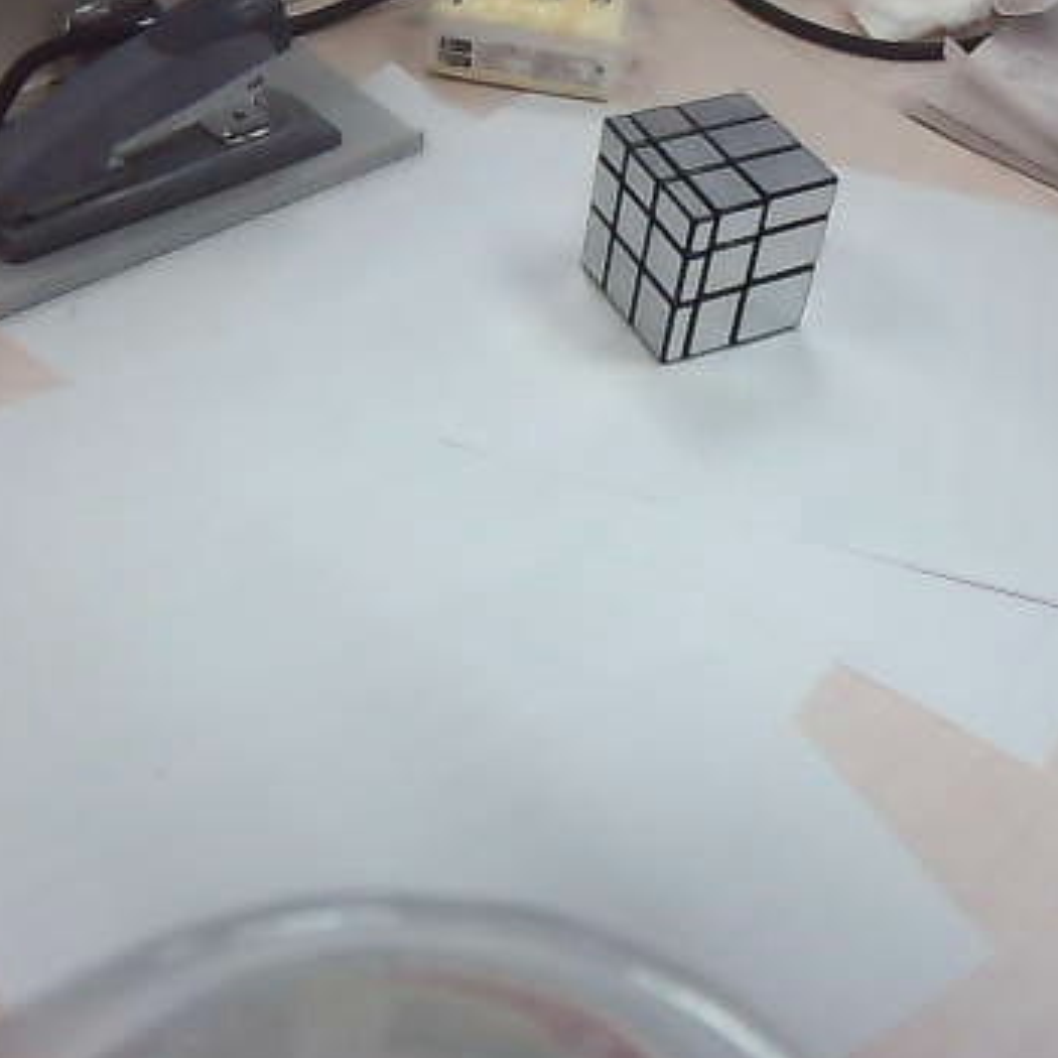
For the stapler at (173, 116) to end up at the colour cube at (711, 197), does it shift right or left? right
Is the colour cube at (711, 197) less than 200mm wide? Yes.
